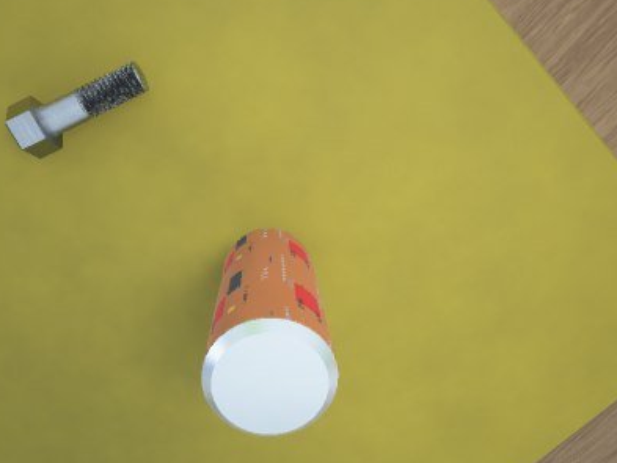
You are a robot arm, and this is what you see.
Question: What's the camera depth reading for point (x=327, y=124)?
Answer: 0.306 meters

Question: Estimate the distance between the camera and the bolt at pixel (x=71, y=110).
Answer: 0.275 meters

Question: Relative to the camera, is point (x=551, y=51) farther off than the can at pixel (x=269, y=339)? (yes/no)
Answer: Yes

Question: Depth reading at point (x=148, y=294)?
Answer: 0.324 meters

Question: How far back is point (x=523, y=383) relative to point (x=324, y=388), as seen by the camera?
Answer: 0.162 meters

